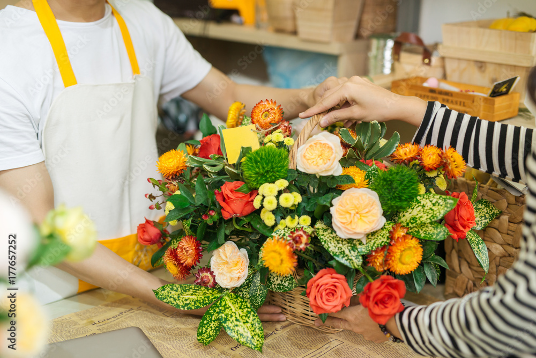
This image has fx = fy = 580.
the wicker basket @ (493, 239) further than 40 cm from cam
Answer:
yes
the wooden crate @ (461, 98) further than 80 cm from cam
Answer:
yes
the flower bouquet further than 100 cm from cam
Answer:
no
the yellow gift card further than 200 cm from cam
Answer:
no
